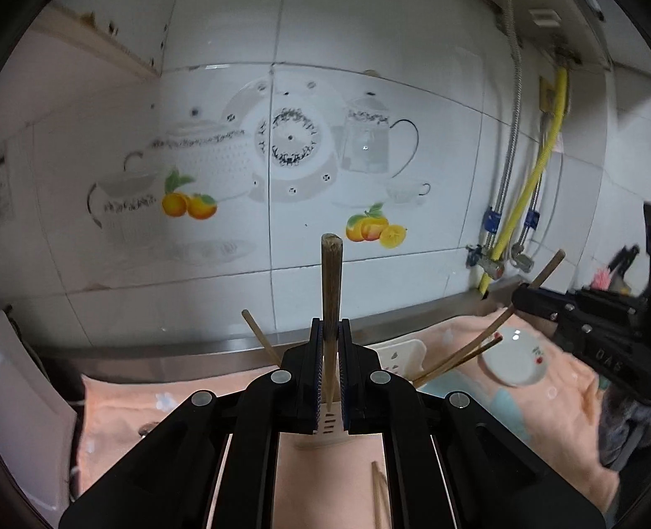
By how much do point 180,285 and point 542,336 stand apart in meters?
0.755

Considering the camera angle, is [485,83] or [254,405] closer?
[254,405]

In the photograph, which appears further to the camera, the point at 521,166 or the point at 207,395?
the point at 521,166

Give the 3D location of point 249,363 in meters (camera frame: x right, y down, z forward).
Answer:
(-0.115, 0.148, 0.352)

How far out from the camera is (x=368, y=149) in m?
0.289

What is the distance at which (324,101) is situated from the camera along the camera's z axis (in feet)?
0.804

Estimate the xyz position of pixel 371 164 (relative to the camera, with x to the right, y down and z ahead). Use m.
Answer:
(0.057, -0.124, 0.301)

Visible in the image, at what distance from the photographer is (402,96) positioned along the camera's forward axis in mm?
266

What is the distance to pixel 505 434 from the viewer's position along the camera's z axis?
1.81 inches

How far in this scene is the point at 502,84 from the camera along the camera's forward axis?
11.44 inches

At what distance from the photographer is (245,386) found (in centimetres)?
34.7

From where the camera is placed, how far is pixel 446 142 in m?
0.317

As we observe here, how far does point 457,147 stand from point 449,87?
97 mm

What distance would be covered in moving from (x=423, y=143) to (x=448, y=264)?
0.232 m

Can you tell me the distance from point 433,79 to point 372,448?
54.2cm

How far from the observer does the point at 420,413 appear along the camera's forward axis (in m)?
0.060

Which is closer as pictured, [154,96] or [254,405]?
[254,405]
